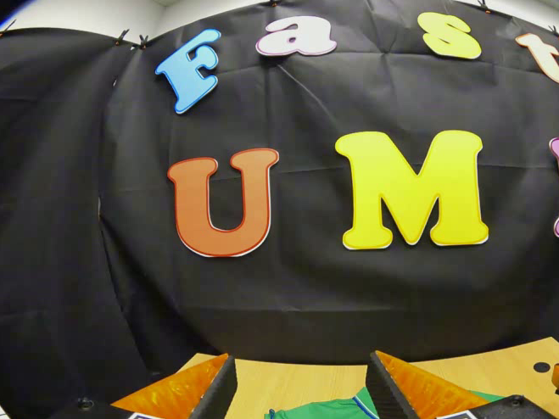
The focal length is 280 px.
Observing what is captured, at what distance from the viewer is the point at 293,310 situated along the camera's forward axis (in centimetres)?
60.2

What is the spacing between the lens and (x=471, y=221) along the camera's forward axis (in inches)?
19.53

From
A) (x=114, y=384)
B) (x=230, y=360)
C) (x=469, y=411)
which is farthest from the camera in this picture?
(x=114, y=384)

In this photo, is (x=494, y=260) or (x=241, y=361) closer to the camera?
(x=494, y=260)

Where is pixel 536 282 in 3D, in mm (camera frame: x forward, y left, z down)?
(402, -606, 167)

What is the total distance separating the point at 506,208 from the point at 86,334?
3.793 ft

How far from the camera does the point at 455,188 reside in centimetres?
51.4

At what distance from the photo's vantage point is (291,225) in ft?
2.050

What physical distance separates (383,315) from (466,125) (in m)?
0.568

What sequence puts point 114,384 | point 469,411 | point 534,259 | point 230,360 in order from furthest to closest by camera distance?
point 114,384, point 534,259, point 230,360, point 469,411

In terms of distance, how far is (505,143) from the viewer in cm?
47.7

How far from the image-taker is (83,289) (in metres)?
0.586

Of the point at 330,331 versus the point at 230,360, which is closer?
the point at 230,360

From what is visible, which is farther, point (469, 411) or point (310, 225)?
point (310, 225)

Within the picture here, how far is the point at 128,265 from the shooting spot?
2.279ft

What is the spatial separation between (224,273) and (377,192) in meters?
0.428

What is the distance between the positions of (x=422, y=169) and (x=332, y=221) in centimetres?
24.9

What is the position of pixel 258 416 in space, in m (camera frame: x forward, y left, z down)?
(0.390, 0.057, 0.459)

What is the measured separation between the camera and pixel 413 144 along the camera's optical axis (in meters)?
0.552

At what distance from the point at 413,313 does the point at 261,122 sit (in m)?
0.658

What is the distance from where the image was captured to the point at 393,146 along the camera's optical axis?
0.565 metres

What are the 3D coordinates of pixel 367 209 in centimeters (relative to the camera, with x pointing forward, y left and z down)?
(57.3, -19.2, -0.4)

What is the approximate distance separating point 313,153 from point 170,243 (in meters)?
0.460
